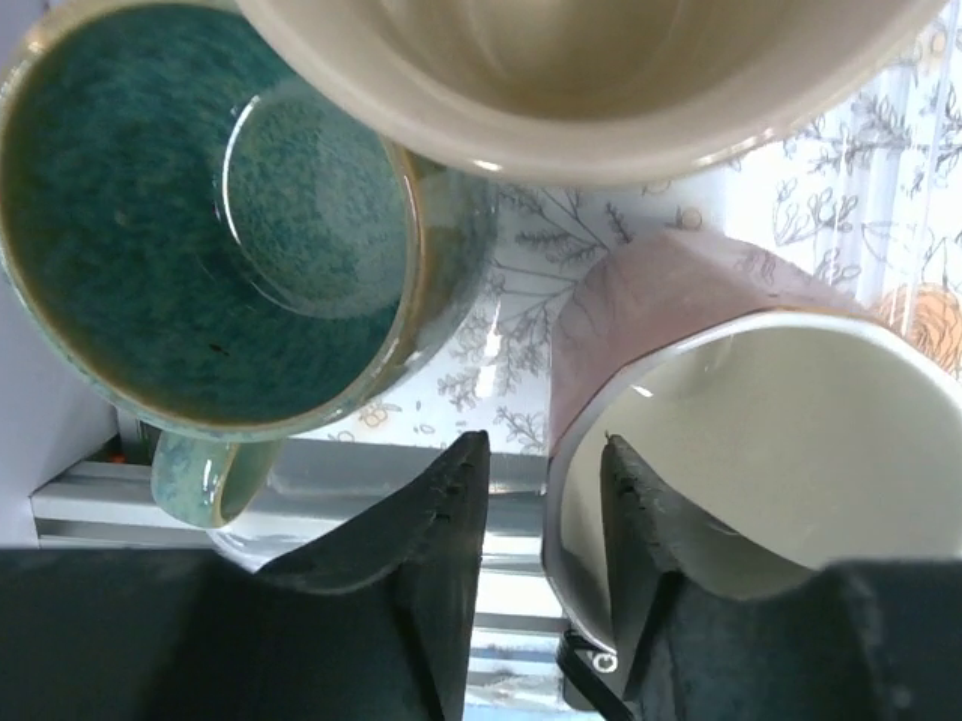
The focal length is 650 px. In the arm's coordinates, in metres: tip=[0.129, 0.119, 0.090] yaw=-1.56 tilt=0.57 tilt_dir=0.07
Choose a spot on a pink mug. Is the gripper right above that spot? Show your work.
Pink mug: pixel (798, 406)
Going straight down, the gripper lands at: (552, 352)
Offset right in the picture ~ 0.069 m
Offset up in the picture ~ 0.000 m
Picture right, in the arm's axes = (cos(yaw), sin(yaw)) = (cos(-1.56), sin(-1.56)) = (0.011, -1.000)
Picture up, in the arm's axes = (-sin(yaw), cos(yaw)) = (1.000, 0.011)
Move = offset right * picture right + offset up * picture up = 0.069 * (0.011, -1.000) + 0.000 * (1.000, 0.011) = (0.001, -0.069) m
Target = tip + move = (0.129, 0.119) + (0.001, -0.069) = (0.130, 0.050) m
Length of the move = sqrt(0.001**2 + (-0.069)**2) = 0.069 m
Lined up (within 0.02 m)? 0.069 >= 0.02, so no
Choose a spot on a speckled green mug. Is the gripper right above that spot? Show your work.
Speckled green mug: pixel (196, 227)
Going straight down, the gripper lands at: (552, 352)
Offset right in the picture ~ -0.108 m
Offset up in the picture ~ 0.044 m
Picture right, in the arm's axes = (cos(yaw), sin(yaw)) = (cos(-1.56), sin(-1.56)) = (0.011, -1.000)
Picture up, in the arm's axes = (-sin(yaw), cos(yaw)) = (1.000, 0.011)
Move = offset right * picture right + offset up * picture up = -0.108 * (0.011, -1.000) + 0.044 * (1.000, 0.011) = (0.043, 0.108) m
Target = tip + move = (0.129, 0.119) + (0.043, 0.108) = (0.172, 0.227) m
Length of the move = sqrt(0.043**2 + 0.108**2) = 0.116 m
Lined up (within 0.02 m)? 0.116 >= 0.02, so no
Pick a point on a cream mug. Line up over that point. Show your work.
Cream mug: pixel (573, 75)
Going straight down, the gripper lands at: (552, 352)
Offset right in the picture ~ 0.006 m
Offset up in the picture ~ 0.089 m
Picture right, in the arm's axes = (cos(yaw), sin(yaw)) = (cos(-1.56), sin(-1.56)) = (0.011, -1.000)
Picture up, in the arm's axes = (-sin(yaw), cos(yaw)) = (1.000, 0.011)
Move = offset right * picture right + offset up * picture up = 0.006 * (0.011, -1.000) + 0.089 * (1.000, 0.011) = (0.089, -0.005) m
Target = tip + move = (0.129, 0.119) + (0.089, -0.005) = (0.218, 0.114) m
Length of the move = sqrt(0.089**2 + (-0.005)**2) = 0.089 m
Lined up to begin with (within 0.02 m)? 0.089 >= 0.02, so no
